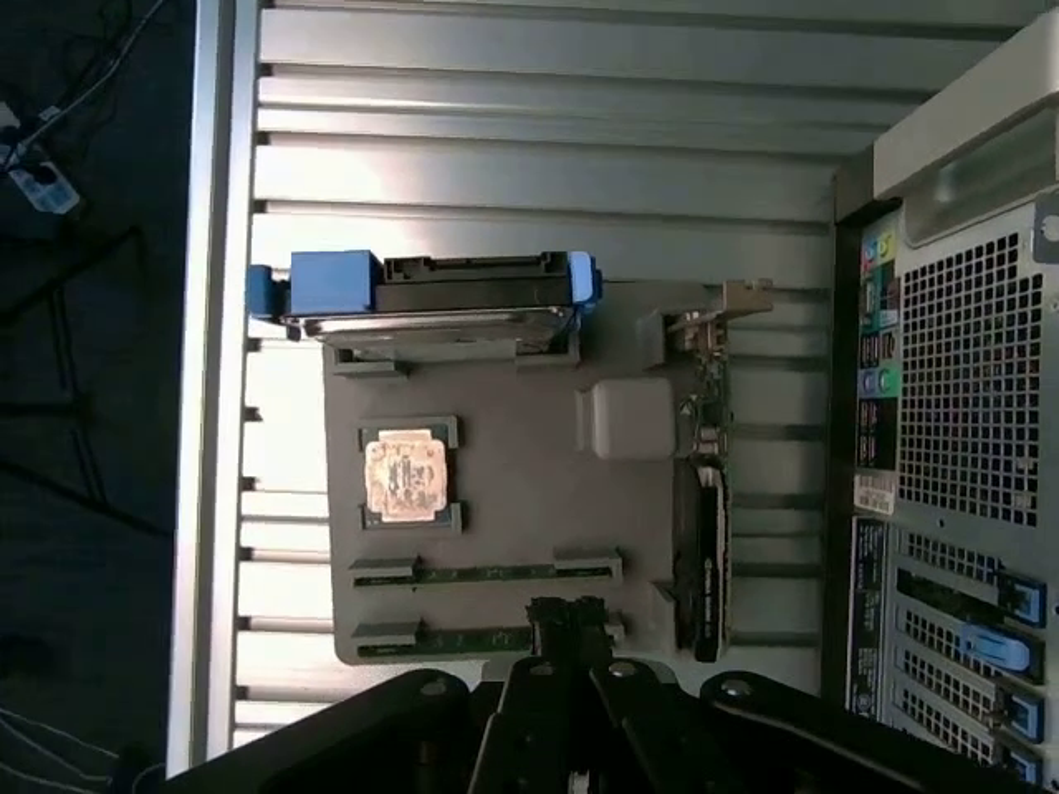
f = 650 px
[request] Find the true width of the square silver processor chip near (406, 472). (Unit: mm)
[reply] 44 millimeters
